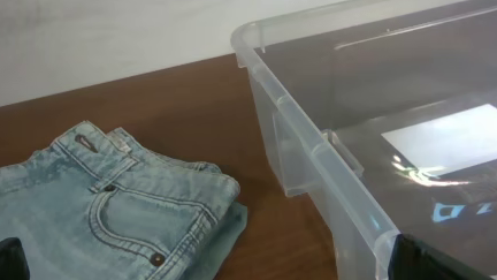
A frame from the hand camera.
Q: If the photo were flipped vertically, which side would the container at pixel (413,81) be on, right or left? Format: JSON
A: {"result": "right"}
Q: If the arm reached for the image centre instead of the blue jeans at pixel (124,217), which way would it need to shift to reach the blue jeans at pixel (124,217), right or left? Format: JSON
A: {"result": "left"}
